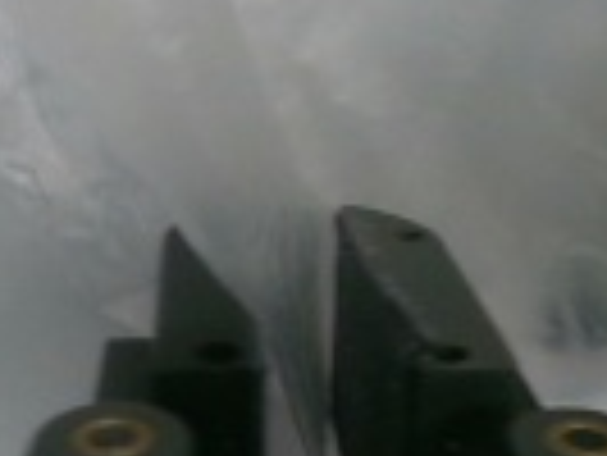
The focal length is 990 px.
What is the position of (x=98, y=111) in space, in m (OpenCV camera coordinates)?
(-0.026, -0.014, 0.123)

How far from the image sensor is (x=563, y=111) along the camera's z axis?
139 mm

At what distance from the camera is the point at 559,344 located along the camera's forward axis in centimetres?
12.9

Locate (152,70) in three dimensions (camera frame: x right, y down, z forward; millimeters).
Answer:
(-19, -19, 124)

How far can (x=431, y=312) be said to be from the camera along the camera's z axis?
3.38 inches

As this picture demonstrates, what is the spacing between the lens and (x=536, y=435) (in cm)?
7.3

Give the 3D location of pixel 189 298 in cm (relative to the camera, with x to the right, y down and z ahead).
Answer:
(-1.1, 0.7, 9.2)

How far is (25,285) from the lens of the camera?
116 millimetres

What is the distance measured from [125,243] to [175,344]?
0.04 meters

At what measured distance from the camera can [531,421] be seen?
7.5 cm

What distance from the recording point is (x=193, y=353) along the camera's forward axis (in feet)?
0.27

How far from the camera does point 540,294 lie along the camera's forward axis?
0.13m

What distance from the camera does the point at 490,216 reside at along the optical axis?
13.3 centimetres
